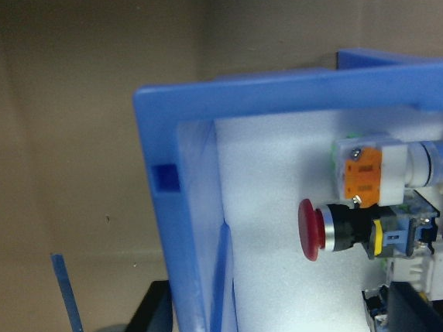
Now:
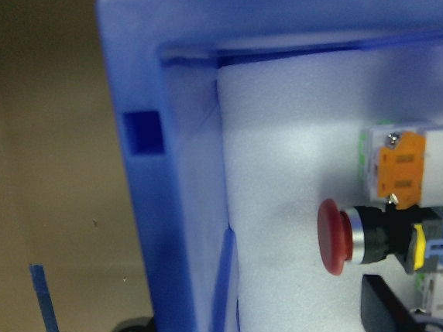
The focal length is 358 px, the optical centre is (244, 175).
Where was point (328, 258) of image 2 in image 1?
[306, 247]
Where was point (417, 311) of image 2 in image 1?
[383, 287]
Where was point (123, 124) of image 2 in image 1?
[151, 172]
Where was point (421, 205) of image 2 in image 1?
[380, 204]
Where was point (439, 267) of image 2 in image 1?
[395, 253]
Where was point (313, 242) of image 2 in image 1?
[295, 233]
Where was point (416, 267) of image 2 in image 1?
[376, 253]
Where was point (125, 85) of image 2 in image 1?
[152, 148]
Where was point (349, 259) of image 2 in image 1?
[323, 248]
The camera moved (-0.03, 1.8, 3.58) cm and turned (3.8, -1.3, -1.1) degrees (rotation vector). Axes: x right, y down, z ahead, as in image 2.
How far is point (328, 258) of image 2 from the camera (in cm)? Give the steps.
Match in image 1: (306, 247)
Lens distortion: small
Corrected for the turn = (306, 247) rotated by (-3.8, 1.3, 1.1) degrees = (314, 274)
Disparity in y = 274 - 258 = 16 px
Pixels from centre = 274 - 175 = 99 px
Depth = (focal length * move down - pixels from centre * move ahead) / disparity = (358 * 1.8 - 99 * 3.58) / 16 = (644.4 - 354.42) / 16 = 289.98 / 16 = 18.1 cm
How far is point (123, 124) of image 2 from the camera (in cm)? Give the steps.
Match in image 1: (151, 172)
Lens distortion: small
Corrected for the turn = (151, 172) rotated by (-3.8, 1.3, 1.1) degrees = (159, 194)
Disparity in y = 194 - 124 = 70 px
Pixels from centre = 194 - 175 = 19 px
Depth = (focal length * move down - pixels from centre * move ahead) / disparity = (358 * 1.8 - 19 * 3.58) / 70 = (644.4 - 68.02) / 70 = 576.38 / 70 = 8.2 cm
